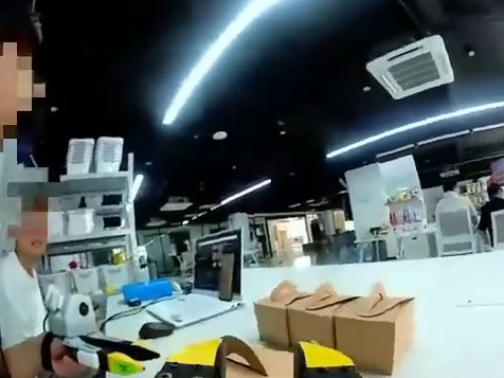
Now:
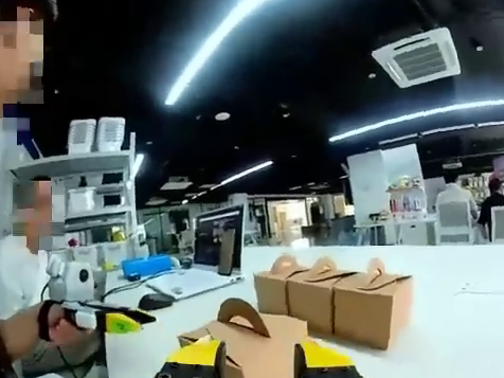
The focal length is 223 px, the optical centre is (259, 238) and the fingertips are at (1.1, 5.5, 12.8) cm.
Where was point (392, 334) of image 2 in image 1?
[396, 358]
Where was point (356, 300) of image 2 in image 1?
[357, 327]
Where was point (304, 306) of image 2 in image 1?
[305, 334]
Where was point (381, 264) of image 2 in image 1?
[382, 288]
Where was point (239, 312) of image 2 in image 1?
[236, 350]
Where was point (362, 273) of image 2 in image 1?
[363, 298]
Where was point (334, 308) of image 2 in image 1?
[335, 336]
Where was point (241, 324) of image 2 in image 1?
[238, 361]
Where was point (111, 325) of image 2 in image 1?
[113, 366]
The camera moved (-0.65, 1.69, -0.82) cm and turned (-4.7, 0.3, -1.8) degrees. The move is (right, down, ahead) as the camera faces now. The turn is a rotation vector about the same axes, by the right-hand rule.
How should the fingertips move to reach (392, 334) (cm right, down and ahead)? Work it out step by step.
Match in image 1: (396, 358)
Lens distortion: too large to triangulate
Depth: about 24.2 cm
Right of the camera: about 17.9 cm
Down from the camera: about 12.9 cm
Offset = (right, down, depth) - fingertips = (17.9, 12.9, 24.2) - (1.1, 5.5, 12.8) = (16.8, 7.4, 11.4) cm
Between the fingers? no
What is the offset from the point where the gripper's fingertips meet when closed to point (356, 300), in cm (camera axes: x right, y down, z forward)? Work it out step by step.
Match in image 1: (357, 327)
Lens distortion: too large to triangulate
Depth: about 27.9 cm
Right of the camera: about 13.3 cm
Down from the camera: about 8.5 cm
Offset = (right, down, depth) - fingertips = (13.3, 8.5, 27.9) - (1.1, 5.5, 12.8) = (12.2, 3.0, 15.1) cm
Between the fingers? no
